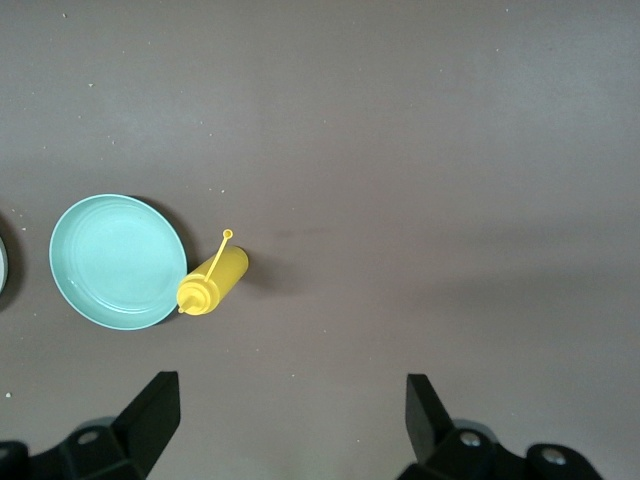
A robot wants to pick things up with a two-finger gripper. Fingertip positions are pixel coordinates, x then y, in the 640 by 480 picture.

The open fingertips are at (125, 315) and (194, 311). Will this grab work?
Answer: No

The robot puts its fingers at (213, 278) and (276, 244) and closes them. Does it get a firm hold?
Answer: No

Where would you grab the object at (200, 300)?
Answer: [[160, 292], [232, 291]]

